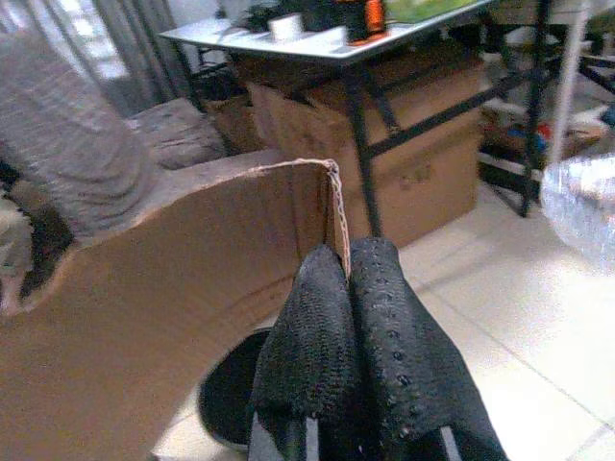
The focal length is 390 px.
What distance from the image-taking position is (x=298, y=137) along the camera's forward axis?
48.83 inches

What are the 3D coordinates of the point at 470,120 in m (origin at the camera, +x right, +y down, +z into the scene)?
(0.482, -0.328, 1.178)

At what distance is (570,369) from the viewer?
89.4 centimetres

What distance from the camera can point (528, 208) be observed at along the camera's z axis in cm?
129.2

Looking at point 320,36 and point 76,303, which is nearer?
point 76,303

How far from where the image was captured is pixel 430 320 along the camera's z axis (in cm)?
6.9

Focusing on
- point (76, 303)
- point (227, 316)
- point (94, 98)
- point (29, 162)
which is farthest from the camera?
point (94, 98)

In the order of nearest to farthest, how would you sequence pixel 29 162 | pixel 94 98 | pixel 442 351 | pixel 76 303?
pixel 442 351 < pixel 76 303 < pixel 29 162 < pixel 94 98

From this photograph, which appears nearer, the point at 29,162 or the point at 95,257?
the point at 95,257

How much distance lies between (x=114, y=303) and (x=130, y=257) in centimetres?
2.0

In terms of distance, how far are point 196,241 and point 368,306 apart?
0.116 meters

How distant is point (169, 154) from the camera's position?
130.8 cm

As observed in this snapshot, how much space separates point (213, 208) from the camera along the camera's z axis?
0.160m

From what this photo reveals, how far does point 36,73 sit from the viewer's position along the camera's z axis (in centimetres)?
93.6

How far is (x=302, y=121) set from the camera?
115.3 cm

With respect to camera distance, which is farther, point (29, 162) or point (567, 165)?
point (29, 162)

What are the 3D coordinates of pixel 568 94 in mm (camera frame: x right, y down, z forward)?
(725, -379, 1096)

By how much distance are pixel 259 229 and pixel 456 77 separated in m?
1.074

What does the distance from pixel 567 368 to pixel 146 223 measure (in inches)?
40.86

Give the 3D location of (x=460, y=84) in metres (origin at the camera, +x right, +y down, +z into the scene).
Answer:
(0.417, -0.400, 1.084)

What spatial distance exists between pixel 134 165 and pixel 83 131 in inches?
6.06

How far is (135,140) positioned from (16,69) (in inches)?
12.18

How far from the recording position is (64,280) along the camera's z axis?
14.9 centimetres
